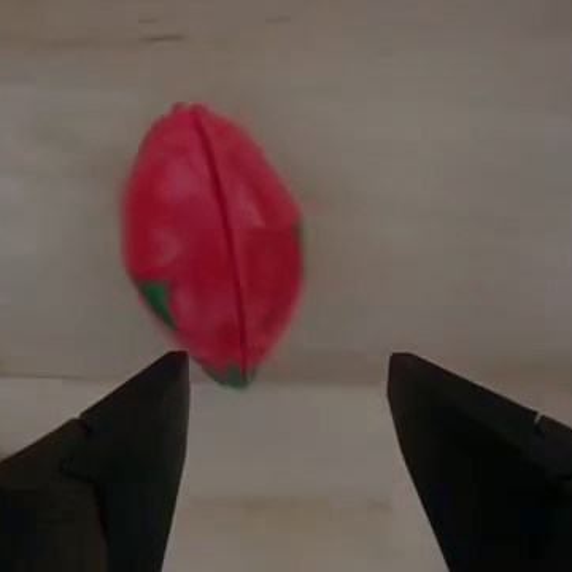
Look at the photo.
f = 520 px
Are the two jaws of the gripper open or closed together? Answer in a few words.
Open, with a gap between them.

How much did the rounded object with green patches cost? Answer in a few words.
Can't tell from the photo.

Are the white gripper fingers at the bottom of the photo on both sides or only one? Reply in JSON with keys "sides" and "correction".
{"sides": "both", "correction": "The gripper fingers are black, not white."}

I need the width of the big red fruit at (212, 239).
Around 5.7 cm

